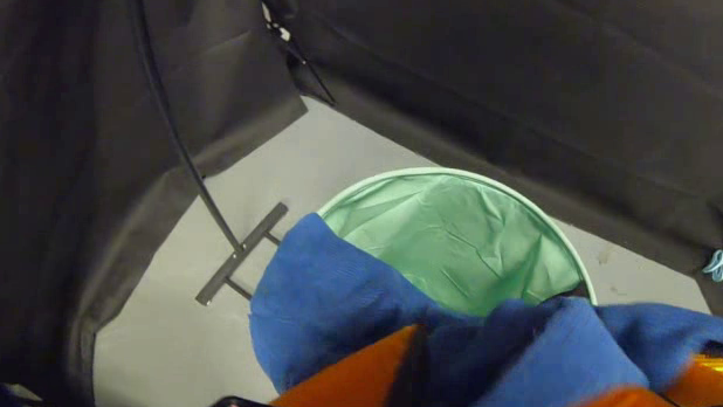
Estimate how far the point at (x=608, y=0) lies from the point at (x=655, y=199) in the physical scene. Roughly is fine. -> 23 inches.
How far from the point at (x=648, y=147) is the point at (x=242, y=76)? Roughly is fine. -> 37 inches.
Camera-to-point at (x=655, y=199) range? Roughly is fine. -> 27 inches.
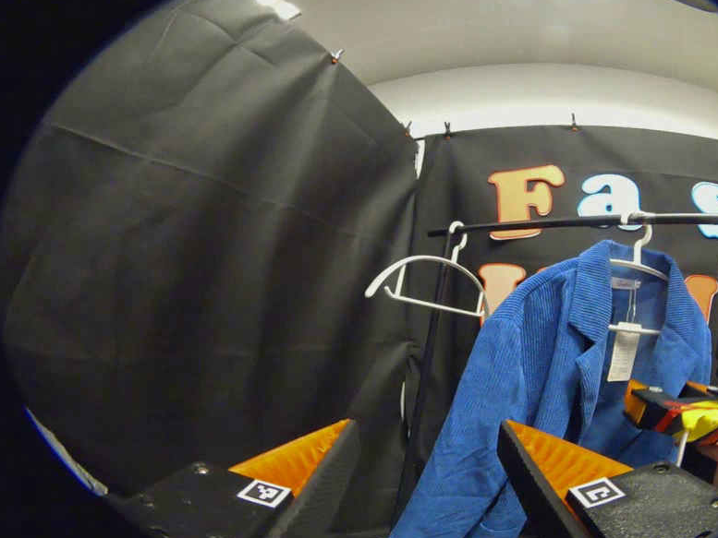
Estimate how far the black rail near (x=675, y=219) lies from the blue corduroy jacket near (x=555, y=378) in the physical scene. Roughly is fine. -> 12 inches.
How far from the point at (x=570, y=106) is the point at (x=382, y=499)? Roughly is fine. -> 105 inches.
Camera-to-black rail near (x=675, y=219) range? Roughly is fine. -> 8 inches.
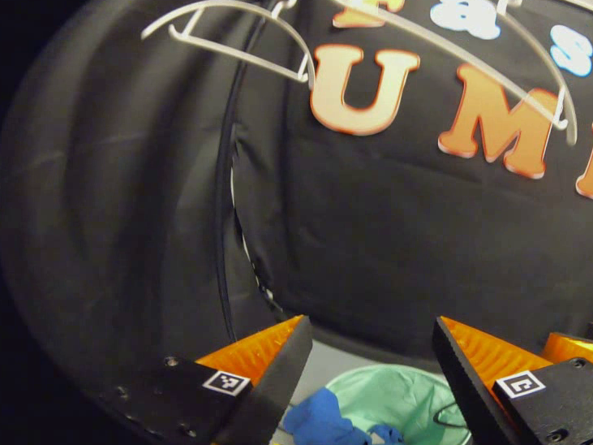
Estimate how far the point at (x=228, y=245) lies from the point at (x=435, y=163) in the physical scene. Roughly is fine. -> 30 inches.
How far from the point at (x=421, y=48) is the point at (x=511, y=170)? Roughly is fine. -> 19 inches.
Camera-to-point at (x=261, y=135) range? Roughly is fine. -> 32 inches.
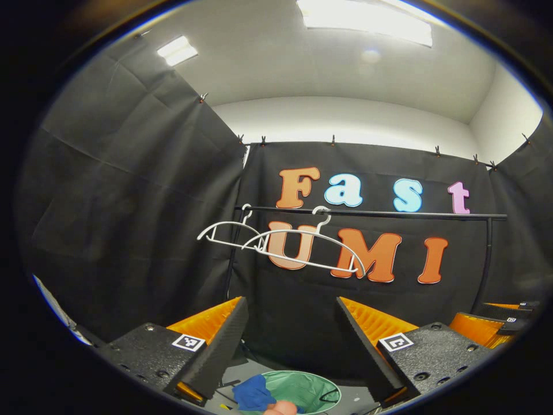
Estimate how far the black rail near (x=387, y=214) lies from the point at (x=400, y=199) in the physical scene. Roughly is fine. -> 23 inches.
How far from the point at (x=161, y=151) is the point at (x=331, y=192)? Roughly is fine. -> 38 inches.
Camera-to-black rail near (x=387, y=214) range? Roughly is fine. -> 16 inches.
